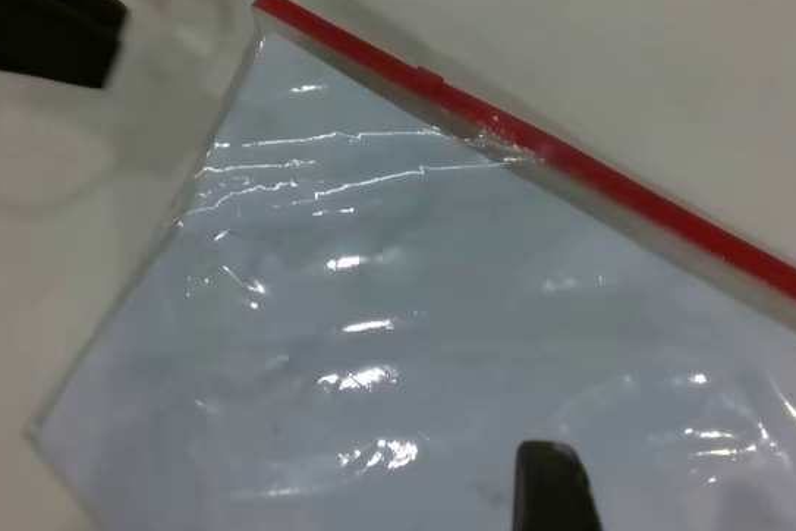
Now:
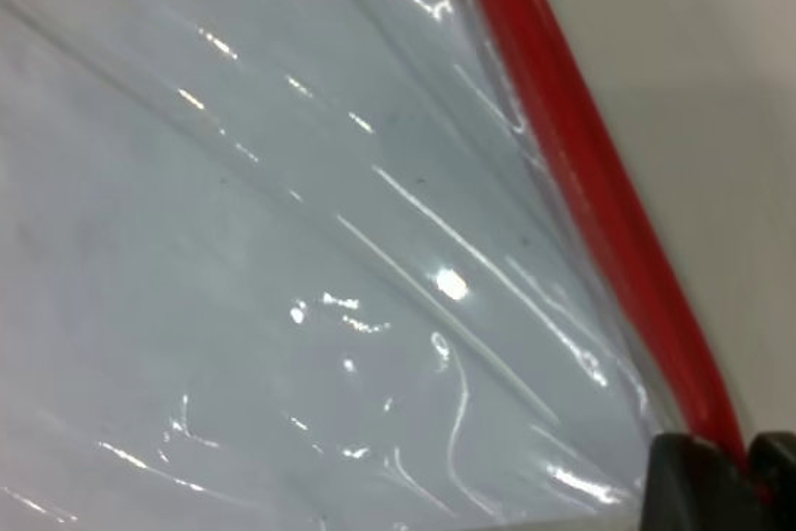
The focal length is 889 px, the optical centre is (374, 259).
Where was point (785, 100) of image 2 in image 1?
out of view
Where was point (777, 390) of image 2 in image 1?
out of view
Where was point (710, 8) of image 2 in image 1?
out of view
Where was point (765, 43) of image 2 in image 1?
out of view
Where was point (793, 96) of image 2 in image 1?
out of view
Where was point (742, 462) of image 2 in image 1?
on the gripper
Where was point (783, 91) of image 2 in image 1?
out of view
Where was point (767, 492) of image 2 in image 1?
on the gripper
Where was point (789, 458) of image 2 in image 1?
on the gripper
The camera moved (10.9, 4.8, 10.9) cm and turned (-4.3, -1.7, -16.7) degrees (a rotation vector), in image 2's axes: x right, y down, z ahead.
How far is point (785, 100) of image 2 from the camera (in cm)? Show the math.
Match in image 1: out of view, so can't triangulate
Estimated depth ≈ 16.3 cm
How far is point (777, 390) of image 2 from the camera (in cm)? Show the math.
Match in image 1: out of view, so can't triangulate
Estimated depth ≈ 14.9 cm
